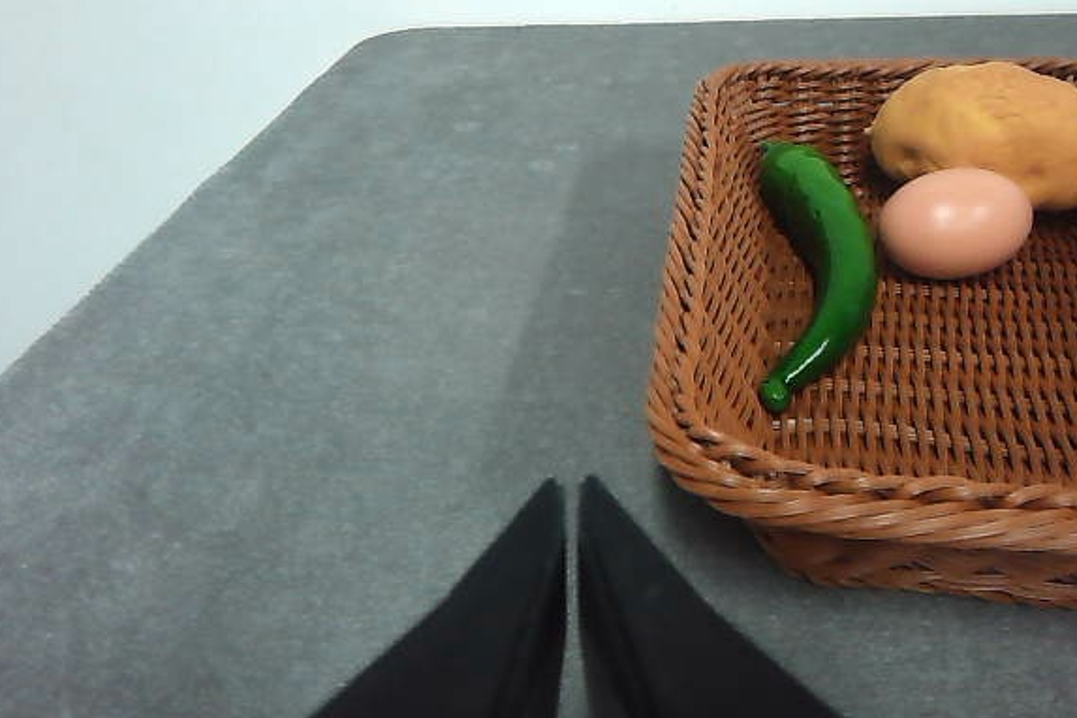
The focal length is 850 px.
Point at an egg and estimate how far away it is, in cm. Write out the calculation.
Position in the image: (953, 222)
Edges: (945, 169), (966, 274)
Span in pixels = √((966 − 945)² + (274 − 169)²) = 107 px
Actual span ≈ 4.3 cm
Depth = focal length × actual span / span in pixels = 850 × 4.3 / 107 = 34.2 cm
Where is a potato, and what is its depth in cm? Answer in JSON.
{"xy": [998, 117], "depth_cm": 35.3}
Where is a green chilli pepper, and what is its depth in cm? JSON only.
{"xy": [811, 202], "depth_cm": 35.3}
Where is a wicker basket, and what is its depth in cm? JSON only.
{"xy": [974, 455], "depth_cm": 27.1}
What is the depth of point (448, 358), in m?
0.345
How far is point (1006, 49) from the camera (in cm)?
60.0
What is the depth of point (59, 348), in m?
0.367
